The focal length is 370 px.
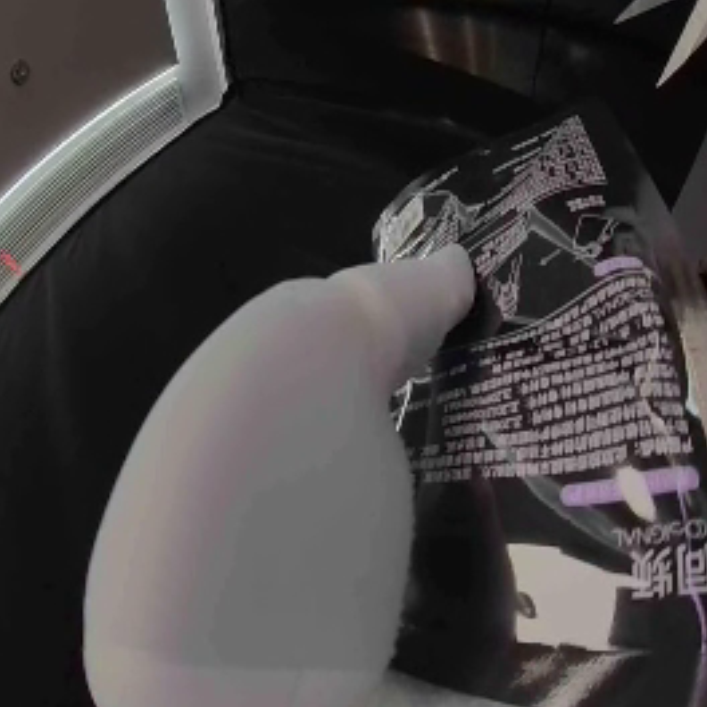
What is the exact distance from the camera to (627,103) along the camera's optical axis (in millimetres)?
695

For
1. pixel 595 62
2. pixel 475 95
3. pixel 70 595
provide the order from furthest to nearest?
pixel 475 95 → pixel 595 62 → pixel 70 595

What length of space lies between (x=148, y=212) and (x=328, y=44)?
0.715 meters

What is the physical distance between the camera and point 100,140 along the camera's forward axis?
96.4 cm

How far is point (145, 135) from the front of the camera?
1098 millimetres

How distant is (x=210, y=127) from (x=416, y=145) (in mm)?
781

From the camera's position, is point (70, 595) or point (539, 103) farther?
point (539, 103)

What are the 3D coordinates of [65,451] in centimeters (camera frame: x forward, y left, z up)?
(62.9, 61.4, -16.5)

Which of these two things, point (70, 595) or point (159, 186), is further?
point (159, 186)

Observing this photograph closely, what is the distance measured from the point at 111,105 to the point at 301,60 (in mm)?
664

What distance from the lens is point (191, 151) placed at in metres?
1.158

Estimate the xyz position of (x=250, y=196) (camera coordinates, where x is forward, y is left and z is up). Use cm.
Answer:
(100.2, 30.1, 36.5)

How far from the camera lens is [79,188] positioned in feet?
3.125

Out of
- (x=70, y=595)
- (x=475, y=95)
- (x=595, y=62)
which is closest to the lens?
(x=70, y=595)

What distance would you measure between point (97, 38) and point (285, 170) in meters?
0.730

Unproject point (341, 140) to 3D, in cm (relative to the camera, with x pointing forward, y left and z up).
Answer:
(112.2, 4.3, 56.0)

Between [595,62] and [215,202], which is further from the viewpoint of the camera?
[215,202]

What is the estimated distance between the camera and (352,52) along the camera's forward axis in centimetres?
101.6

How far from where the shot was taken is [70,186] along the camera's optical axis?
92.8 cm

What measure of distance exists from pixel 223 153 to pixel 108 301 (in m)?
0.563

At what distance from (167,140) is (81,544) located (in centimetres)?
113.7

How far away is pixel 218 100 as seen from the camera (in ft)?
4.248

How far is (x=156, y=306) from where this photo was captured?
0.814 m
